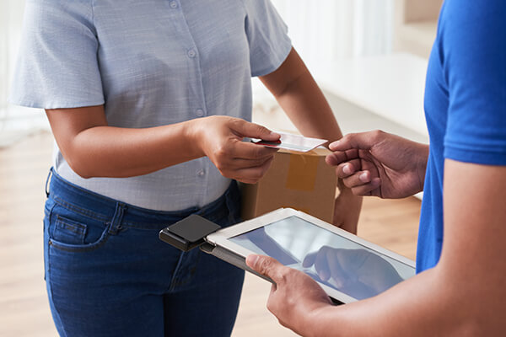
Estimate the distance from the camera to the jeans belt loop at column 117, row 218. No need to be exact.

120 cm

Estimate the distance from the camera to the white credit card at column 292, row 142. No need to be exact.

113 cm

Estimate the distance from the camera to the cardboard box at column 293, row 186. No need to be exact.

131 cm

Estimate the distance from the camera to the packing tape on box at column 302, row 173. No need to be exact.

130 cm

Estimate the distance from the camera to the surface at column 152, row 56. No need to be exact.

116 cm

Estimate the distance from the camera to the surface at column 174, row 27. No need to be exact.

118 cm

